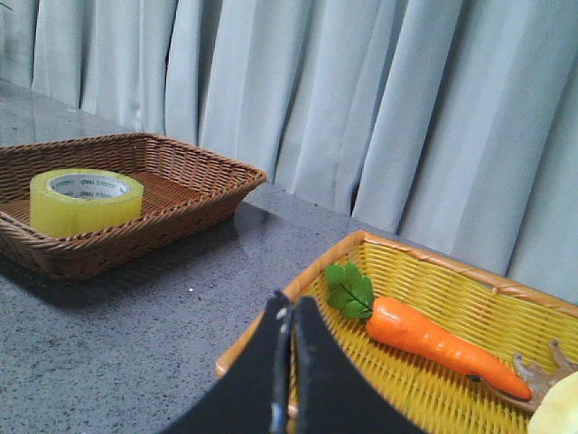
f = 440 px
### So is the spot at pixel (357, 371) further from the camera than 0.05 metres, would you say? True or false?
true

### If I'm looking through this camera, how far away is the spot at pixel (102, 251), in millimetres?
approximately 400 millimetres

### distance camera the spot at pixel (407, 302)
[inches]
approximately 18 inches

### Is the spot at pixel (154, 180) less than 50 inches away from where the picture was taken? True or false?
true

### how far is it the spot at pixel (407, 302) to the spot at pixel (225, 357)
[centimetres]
approximately 25 centimetres

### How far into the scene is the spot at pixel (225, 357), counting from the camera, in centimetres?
approximately 27 centimetres

